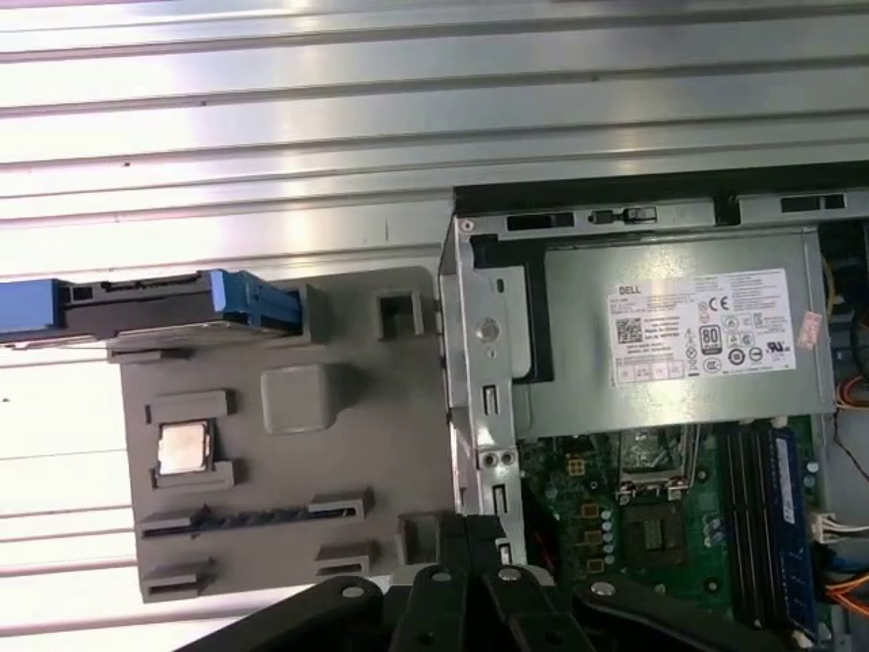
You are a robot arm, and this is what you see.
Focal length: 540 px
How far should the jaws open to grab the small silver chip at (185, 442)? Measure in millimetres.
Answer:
35 millimetres
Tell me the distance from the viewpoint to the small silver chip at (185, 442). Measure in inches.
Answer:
14.0 inches
